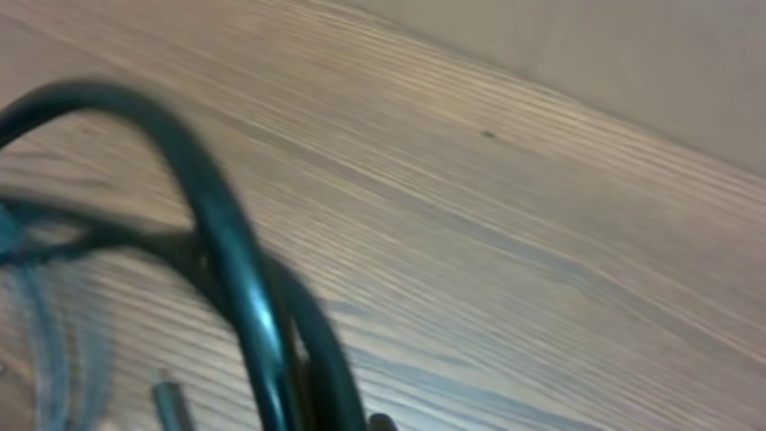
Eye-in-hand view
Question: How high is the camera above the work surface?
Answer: 322 millimetres

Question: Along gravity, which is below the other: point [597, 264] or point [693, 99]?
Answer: Point [597, 264]

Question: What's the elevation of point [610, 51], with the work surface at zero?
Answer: 49 millimetres

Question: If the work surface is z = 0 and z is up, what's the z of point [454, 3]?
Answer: 38 millimetres

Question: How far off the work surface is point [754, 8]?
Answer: 115 millimetres

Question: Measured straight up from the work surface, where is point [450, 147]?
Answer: 0 millimetres

